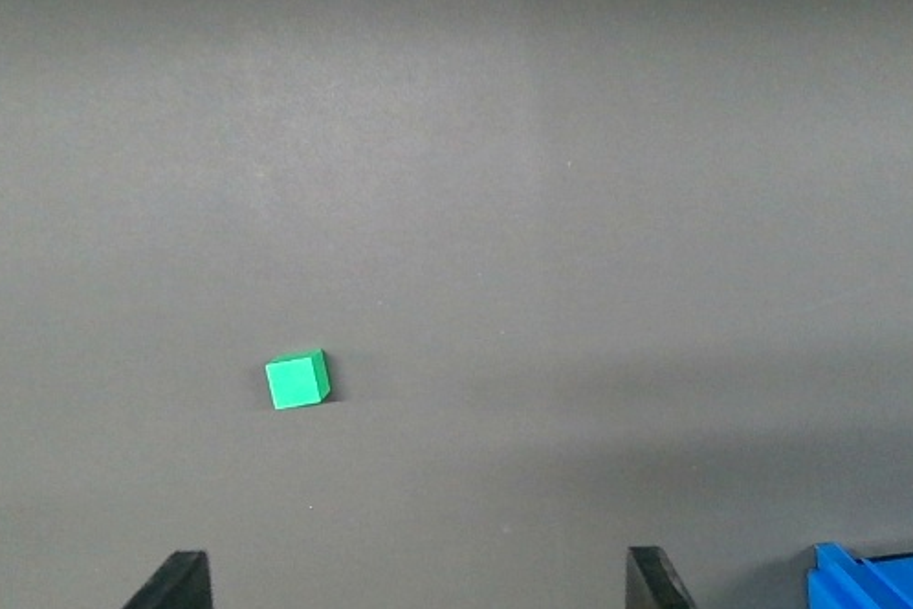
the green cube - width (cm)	4.4
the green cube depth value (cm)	54.3
